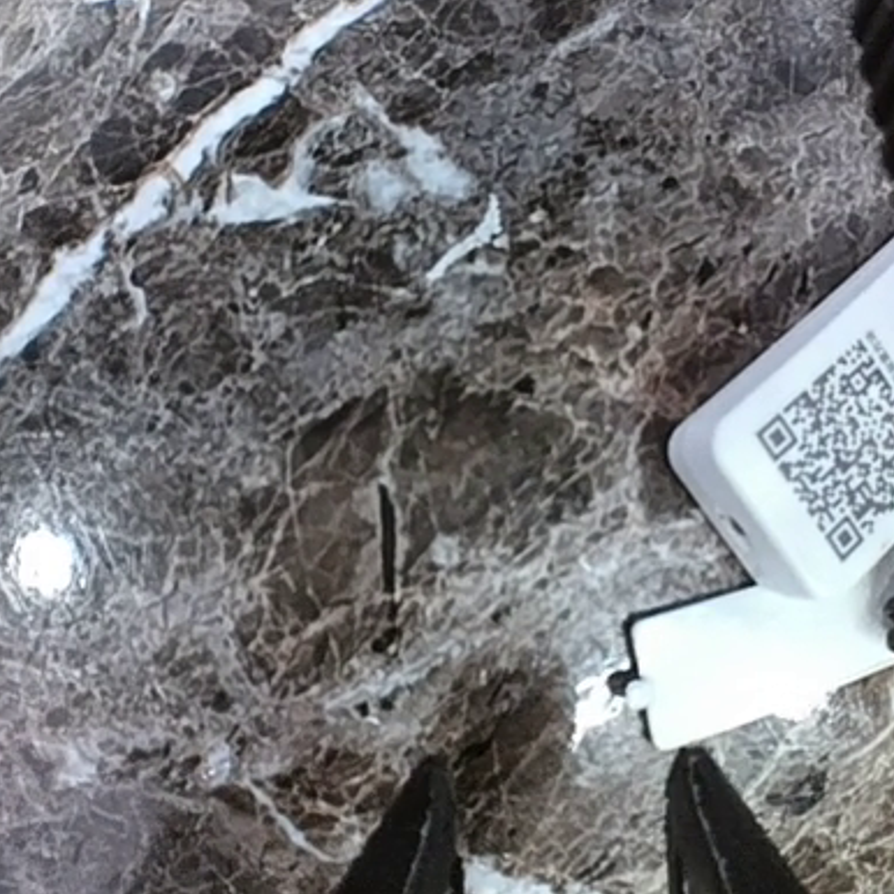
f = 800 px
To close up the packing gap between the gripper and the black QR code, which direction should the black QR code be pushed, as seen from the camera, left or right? left
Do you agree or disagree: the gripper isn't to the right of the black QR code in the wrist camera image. agree
